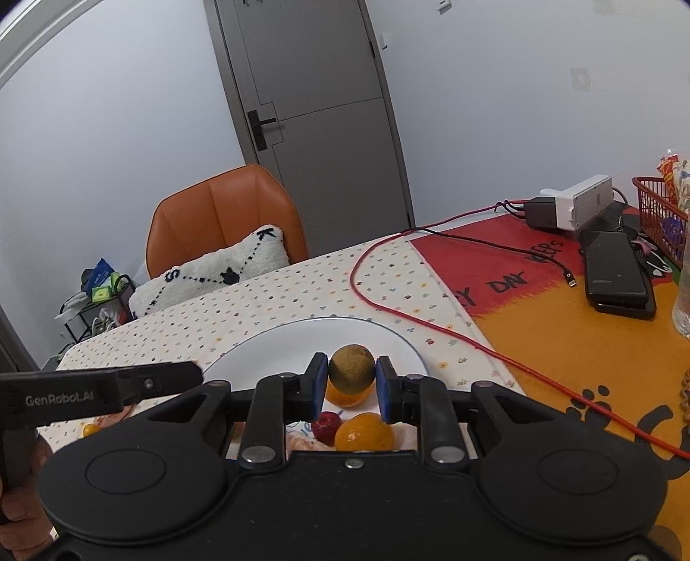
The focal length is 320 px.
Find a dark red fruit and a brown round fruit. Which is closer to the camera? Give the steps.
Dark red fruit: pixel (324, 429), depth ≈ 20.9 cm
Brown round fruit: pixel (350, 367), depth ≈ 13.0 cm
Comparison: 13.0 < 20.9
Answer: brown round fruit
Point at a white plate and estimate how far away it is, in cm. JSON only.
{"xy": [286, 347], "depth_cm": 29.7}
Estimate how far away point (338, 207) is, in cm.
188.0
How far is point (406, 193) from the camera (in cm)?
192.4
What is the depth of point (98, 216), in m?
1.540
